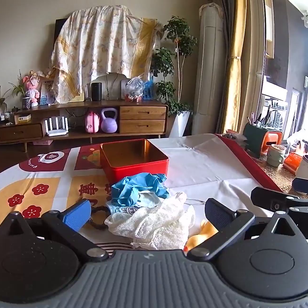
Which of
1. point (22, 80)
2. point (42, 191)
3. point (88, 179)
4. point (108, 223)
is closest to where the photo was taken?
point (108, 223)

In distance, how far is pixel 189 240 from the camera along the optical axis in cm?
30.7

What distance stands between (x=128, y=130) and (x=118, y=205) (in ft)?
5.088

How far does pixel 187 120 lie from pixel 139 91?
68.0 centimetres

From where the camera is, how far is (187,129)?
2.257m

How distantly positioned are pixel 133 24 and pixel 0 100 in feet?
6.006

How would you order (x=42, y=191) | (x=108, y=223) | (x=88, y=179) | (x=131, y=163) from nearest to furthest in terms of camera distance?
(x=108, y=223)
(x=42, y=191)
(x=88, y=179)
(x=131, y=163)

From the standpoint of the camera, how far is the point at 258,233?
0.264 ft

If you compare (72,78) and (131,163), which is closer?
(131,163)

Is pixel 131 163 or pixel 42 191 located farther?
pixel 131 163

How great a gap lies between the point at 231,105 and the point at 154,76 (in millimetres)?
933

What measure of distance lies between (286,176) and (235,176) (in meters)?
0.290

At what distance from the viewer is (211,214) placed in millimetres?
124

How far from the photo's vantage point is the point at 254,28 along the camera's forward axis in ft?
4.459

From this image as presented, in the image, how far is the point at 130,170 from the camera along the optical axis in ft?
1.566

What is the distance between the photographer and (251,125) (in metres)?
0.750

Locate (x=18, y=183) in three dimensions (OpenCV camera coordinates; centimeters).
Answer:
(-42.3, 9.1, 43.2)

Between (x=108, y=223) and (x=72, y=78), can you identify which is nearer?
(x=108, y=223)

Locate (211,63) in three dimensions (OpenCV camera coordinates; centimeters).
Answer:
(64.5, -101.1, 171.8)

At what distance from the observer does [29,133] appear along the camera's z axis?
152.5 centimetres

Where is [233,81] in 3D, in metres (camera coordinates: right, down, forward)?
(0.859, -0.772, 1.656)

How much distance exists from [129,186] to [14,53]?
2244 mm

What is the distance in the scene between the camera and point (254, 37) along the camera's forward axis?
140.6 centimetres
